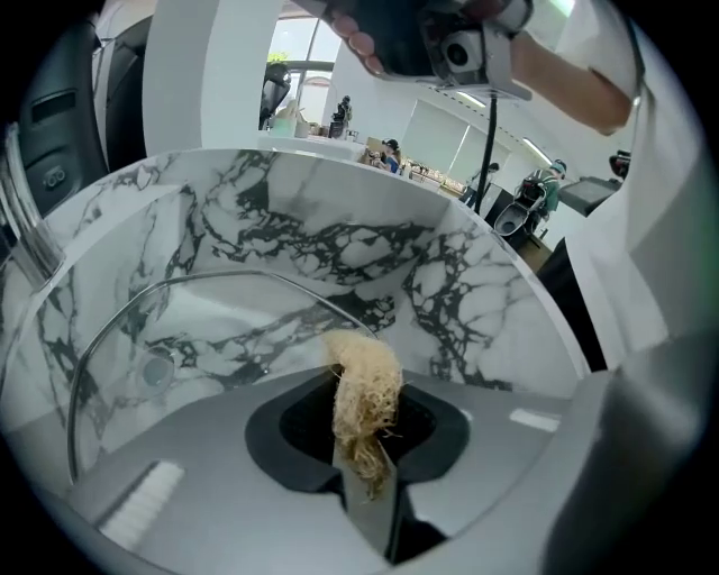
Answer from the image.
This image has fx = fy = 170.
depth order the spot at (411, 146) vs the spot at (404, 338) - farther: the spot at (411, 146)
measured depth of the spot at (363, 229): 189 mm
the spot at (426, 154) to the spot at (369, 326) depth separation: 3286 mm
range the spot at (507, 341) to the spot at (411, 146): 5081 mm
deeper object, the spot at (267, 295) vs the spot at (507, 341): the spot at (267, 295)
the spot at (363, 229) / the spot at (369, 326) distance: 122 mm
